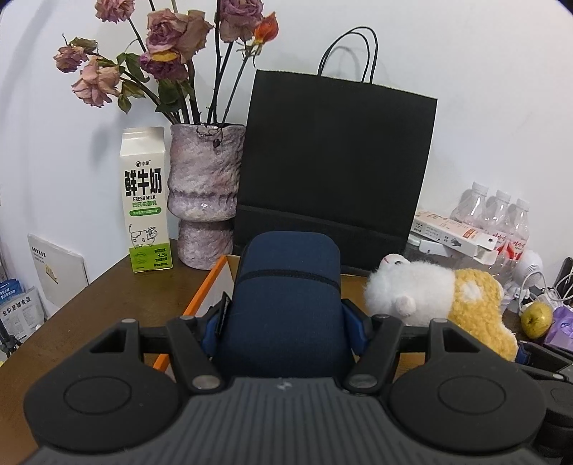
Looking at the spot at pixel 76,206 and the spot at pixel 353,264, the one further back is the spot at pixel 76,206.
The spot at pixel 351,71 sits 38 cm from the camera.
The range from the camera to the spot at pixel 195,170 is 36 cm.
Looking at the spot at pixel 264,361 and the spot at pixel 72,126, the one further back is the spot at pixel 72,126.
The direct distance between the spot at pixel 72,126 and the spot at pixel 351,71 works out to 70 cm.
The direct distance between the spot at pixel 264,361 and the spot at pixel 383,52 works out to 48 cm.
The straight-line distance between the spot at pixel 353,264 and the spot at pixel 195,170 is 27 cm.
Along the camera's viewing axis, the spot at pixel 383,52 is 35 cm out.
